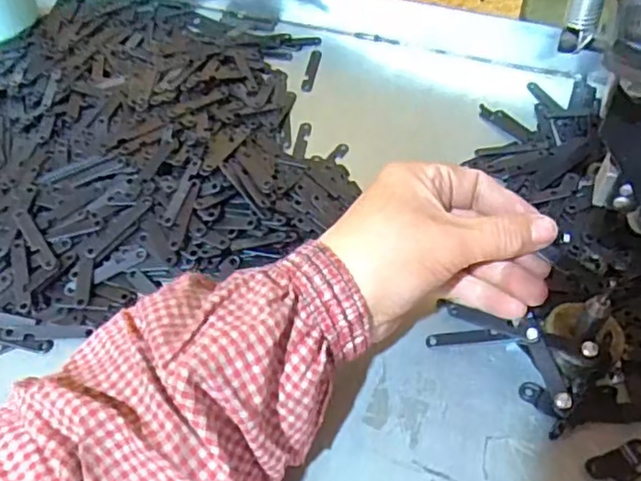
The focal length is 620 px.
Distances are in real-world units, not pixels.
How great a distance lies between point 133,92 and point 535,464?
364 mm

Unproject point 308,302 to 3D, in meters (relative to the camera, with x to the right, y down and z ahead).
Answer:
(-0.005, 0.027, 0.266)

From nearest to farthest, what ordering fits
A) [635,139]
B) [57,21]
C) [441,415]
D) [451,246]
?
1. [635,139]
2. [451,246]
3. [441,415]
4. [57,21]

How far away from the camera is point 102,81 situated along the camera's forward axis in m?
0.48

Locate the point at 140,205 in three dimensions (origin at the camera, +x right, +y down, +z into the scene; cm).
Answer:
(-11.4, -2.2, 38.9)

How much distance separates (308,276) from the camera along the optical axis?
0.27 m

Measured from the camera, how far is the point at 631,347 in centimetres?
33.4

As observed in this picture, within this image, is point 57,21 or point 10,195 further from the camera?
point 57,21

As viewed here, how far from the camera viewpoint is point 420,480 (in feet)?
0.98

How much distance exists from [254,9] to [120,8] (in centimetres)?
12.4

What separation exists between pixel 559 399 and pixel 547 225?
0.09m

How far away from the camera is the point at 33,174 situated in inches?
16.54

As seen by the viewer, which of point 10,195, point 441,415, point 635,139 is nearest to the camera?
point 635,139

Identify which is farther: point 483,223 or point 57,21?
point 57,21

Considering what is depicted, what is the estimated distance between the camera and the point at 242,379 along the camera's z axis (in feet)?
0.78

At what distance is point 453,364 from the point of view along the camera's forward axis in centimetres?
33.8

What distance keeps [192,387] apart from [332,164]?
0.769ft

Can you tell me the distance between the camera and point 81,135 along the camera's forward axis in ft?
1.44

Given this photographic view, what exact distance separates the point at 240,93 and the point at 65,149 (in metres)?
0.13

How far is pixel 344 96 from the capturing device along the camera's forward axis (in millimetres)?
484

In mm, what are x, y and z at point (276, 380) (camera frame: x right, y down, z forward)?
(-19, 59, 257)

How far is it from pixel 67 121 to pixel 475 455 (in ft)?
1.18

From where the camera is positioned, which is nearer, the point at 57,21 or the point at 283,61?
the point at 283,61
